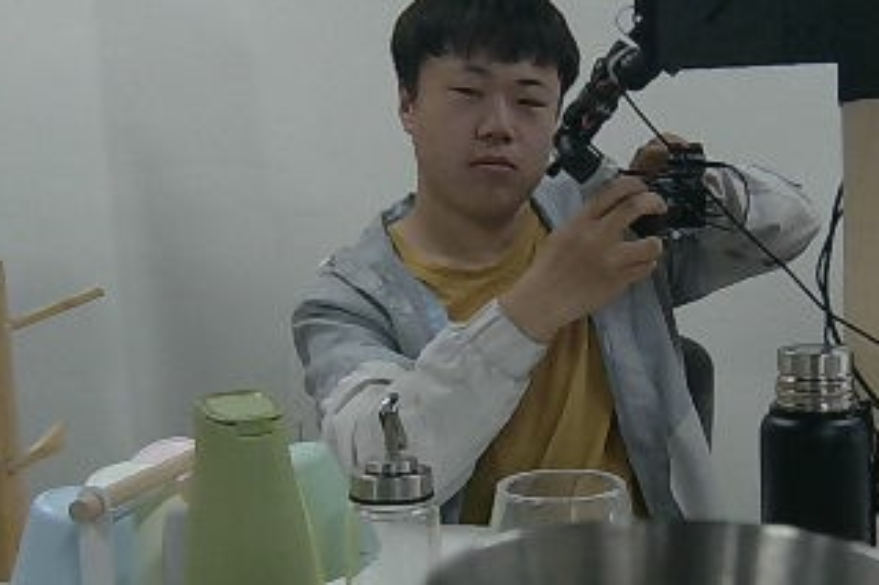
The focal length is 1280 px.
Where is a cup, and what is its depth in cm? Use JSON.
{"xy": [542, 498], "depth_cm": 59.0}
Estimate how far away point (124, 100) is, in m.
2.548
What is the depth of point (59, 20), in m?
2.545
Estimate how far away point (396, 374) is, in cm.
128.4
